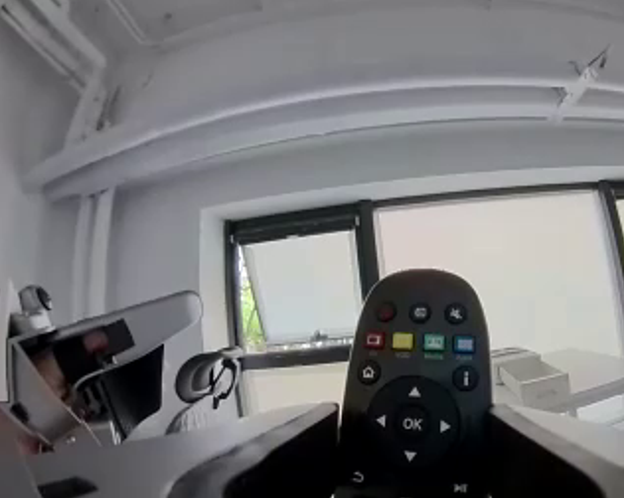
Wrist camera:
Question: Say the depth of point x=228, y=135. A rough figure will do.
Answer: Close to 1.45 metres.

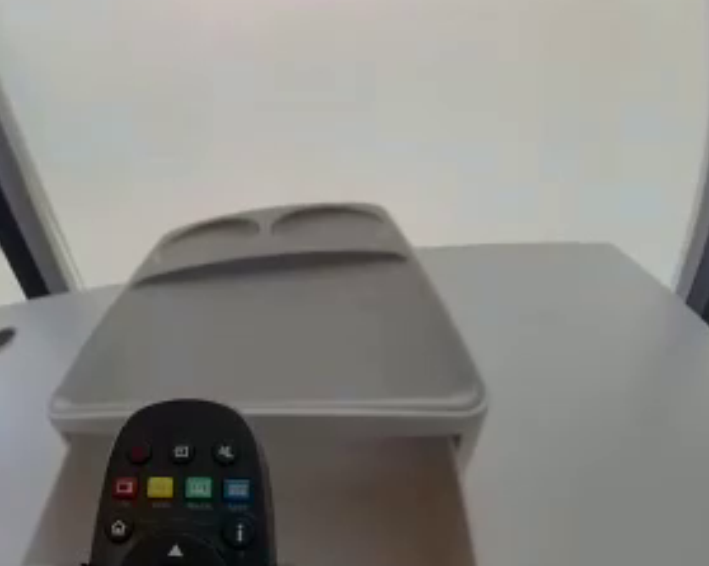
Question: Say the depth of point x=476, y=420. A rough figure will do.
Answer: Close to 0.15 metres.

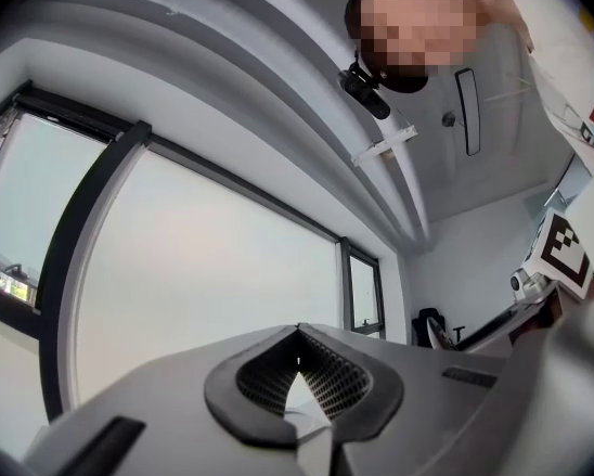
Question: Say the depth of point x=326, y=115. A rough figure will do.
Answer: Close to 0.74 metres.

